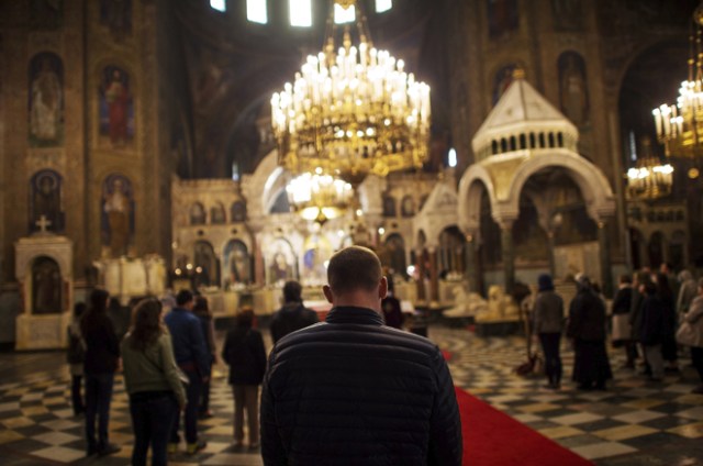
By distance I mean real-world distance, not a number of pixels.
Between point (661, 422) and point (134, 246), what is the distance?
52.0 ft

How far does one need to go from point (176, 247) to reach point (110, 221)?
5898 millimetres

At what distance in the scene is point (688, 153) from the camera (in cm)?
1010

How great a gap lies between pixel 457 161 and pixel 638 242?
294 inches

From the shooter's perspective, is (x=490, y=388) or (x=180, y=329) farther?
(x=490, y=388)

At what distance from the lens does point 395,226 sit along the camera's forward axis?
78.2ft

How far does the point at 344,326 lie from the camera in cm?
174

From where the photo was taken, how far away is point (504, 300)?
13820 mm

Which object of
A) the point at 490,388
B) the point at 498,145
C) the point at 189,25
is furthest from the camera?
the point at 189,25

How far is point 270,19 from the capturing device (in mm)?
28141

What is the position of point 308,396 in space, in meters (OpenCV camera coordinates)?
(-0.13, 0.49, 1.67)

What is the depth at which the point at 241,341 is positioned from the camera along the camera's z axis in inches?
201

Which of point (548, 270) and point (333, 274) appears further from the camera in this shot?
point (548, 270)

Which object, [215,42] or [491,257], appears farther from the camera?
[215,42]

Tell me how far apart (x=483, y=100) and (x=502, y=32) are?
90.4 inches

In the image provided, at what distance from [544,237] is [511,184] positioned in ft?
15.7

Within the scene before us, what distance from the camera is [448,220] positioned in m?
19.0

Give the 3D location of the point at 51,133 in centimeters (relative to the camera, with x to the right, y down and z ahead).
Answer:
(-914, -303, 1700)

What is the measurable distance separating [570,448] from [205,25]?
24.9 m

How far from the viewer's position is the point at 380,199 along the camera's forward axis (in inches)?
921

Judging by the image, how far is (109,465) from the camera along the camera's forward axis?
4.83 metres

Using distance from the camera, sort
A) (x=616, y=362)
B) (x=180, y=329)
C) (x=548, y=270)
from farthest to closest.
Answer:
(x=548, y=270), (x=616, y=362), (x=180, y=329)

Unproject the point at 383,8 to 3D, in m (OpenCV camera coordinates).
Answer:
(1.64, -11.36, 28.25)
